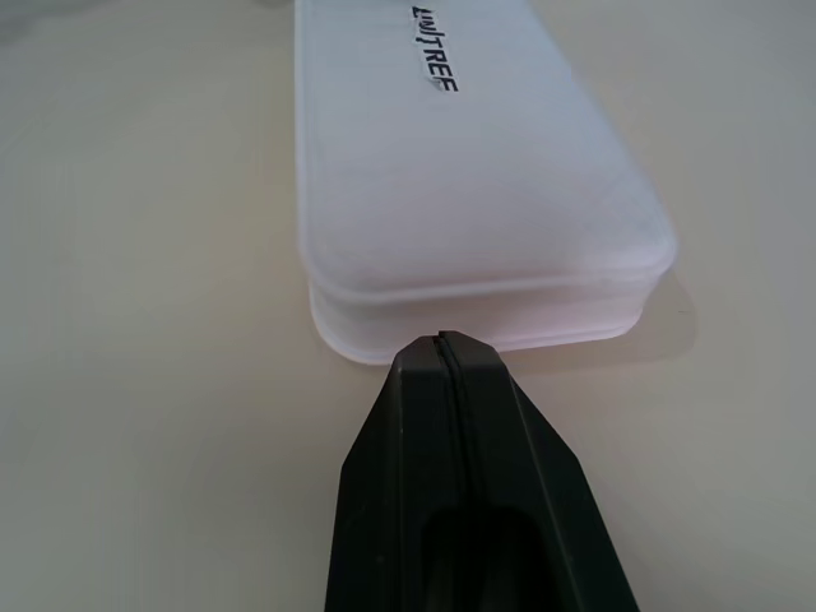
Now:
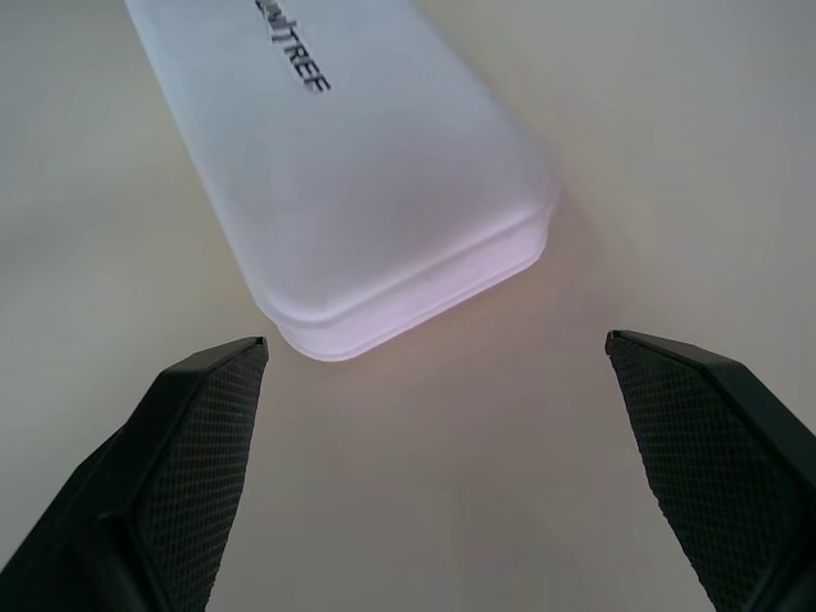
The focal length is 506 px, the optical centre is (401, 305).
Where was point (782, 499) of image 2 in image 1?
on the gripper
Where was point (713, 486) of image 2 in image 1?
on the gripper
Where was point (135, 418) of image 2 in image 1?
on the gripper
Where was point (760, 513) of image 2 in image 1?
on the gripper
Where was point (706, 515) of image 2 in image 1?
on the gripper
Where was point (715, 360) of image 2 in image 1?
on the gripper
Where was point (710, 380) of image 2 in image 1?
on the gripper
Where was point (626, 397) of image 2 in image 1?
on the gripper
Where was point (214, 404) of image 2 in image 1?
on the gripper
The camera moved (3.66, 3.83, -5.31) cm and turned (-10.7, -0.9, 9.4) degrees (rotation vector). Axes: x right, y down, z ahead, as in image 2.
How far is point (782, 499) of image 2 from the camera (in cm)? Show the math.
Match in image 1: it moves with the camera, so can't triangulate
Depth ≈ 5.7 cm
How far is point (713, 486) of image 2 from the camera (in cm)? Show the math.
Match in image 1: it moves with the camera, so can't triangulate
Depth ≈ 6.9 cm
